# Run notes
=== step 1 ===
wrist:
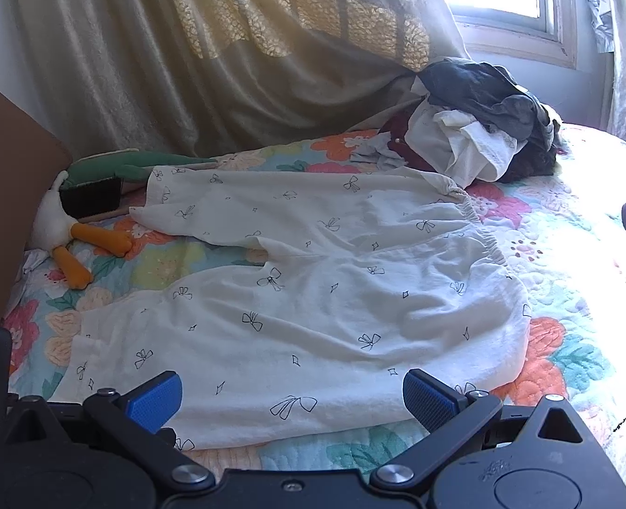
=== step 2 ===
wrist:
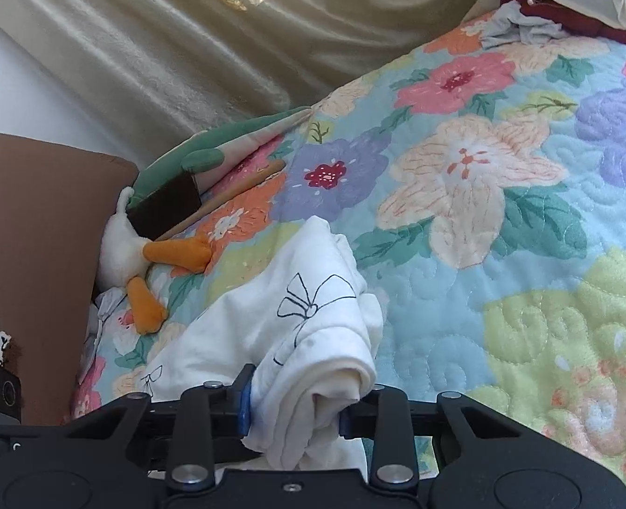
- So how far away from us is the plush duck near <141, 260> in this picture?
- 48.9 cm
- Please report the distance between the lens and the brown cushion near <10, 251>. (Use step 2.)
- 35.7 cm
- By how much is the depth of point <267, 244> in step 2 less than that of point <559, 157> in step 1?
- 30.7 cm
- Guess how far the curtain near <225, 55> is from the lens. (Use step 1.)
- 83.2 cm
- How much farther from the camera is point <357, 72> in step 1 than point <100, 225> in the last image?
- 36.2 cm
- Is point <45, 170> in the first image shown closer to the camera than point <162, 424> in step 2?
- No
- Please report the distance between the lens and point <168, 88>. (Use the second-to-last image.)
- 88.7 cm
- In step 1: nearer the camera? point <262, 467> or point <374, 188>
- Point <262, 467>
